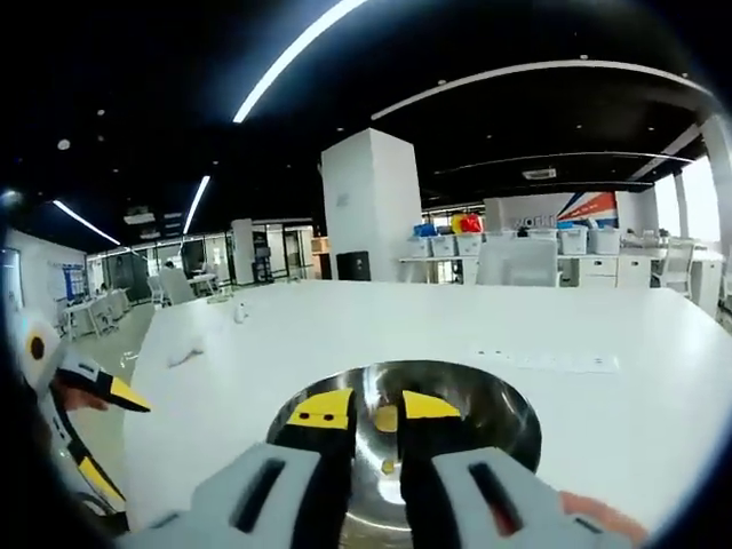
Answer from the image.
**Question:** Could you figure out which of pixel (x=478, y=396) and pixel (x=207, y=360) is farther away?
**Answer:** pixel (x=207, y=360)

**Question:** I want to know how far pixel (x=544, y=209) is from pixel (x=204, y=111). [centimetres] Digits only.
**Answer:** 898.5

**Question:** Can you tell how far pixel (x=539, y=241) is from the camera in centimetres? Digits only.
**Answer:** 101.6

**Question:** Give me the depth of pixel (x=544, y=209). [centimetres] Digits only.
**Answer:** 646.7

